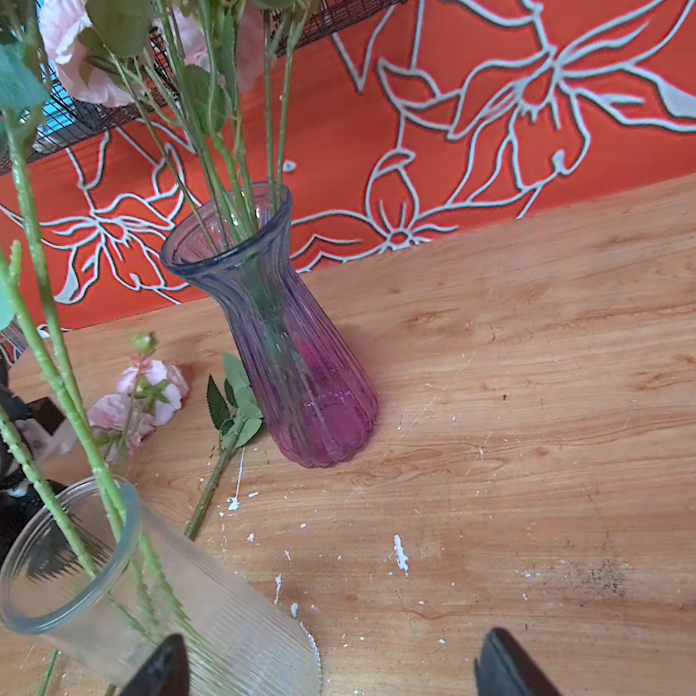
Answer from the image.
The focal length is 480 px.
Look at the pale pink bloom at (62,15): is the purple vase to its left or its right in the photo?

Right

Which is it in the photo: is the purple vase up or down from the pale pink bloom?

Down

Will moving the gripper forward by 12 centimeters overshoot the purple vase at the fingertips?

No

